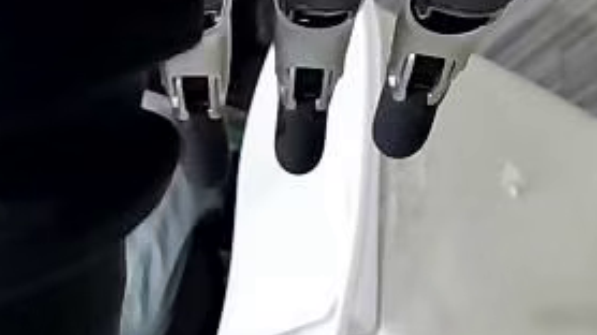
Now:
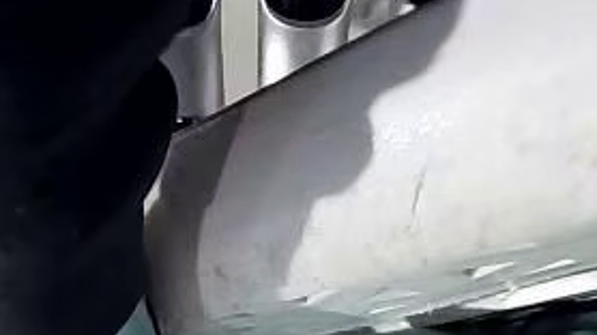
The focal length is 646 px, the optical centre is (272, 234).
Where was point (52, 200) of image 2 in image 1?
on the gripper
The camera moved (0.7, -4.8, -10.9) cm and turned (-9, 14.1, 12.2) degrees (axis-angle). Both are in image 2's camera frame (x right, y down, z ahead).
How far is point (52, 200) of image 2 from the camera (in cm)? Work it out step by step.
Match in image 1: it moves with the camera, so can't triangulate
Depth ≈ 5.4 cm
